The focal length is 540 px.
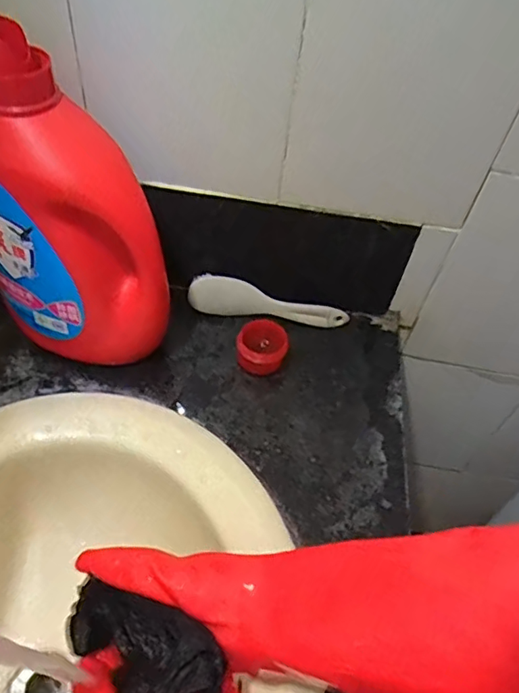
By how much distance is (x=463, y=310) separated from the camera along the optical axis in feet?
2.300

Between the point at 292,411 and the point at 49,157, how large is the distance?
34.3cm

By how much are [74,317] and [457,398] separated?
0.599 meters

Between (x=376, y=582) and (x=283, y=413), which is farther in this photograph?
(x=283, y=413)

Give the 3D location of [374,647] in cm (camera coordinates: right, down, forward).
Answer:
(6.6, 17.2, 31.0)

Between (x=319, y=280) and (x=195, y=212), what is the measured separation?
0.567ft

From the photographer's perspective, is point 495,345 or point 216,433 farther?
point 495,345

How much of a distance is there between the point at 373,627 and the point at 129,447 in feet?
0.995

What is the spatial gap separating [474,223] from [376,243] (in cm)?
10.4

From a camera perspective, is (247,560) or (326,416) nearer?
(247,560)

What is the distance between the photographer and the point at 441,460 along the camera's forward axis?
3.334 ft

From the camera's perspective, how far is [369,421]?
23.45 inches

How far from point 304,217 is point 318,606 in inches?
15.78

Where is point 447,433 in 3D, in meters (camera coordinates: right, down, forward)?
(0.329, 0.152, 0.954)

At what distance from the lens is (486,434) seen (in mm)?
918

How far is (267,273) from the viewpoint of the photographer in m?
0.682

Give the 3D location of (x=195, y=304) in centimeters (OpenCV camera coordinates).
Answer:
(-7.7, -5.0, 65.7)

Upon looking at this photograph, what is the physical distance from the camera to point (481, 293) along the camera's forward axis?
2.195 ft

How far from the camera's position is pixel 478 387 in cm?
81.6

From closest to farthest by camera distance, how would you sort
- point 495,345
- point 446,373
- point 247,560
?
point 247,560
point 495,345
point 446,373

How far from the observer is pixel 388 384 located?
638mm

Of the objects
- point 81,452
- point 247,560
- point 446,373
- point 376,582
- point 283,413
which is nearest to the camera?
point 376,582

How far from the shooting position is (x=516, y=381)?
782 millimetres
